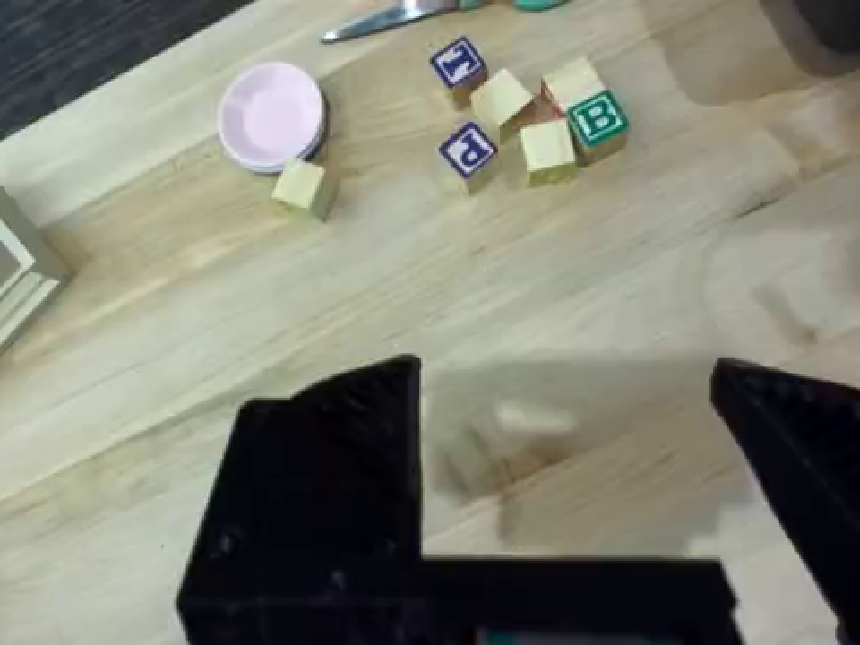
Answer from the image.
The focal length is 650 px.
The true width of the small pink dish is 8 cm.
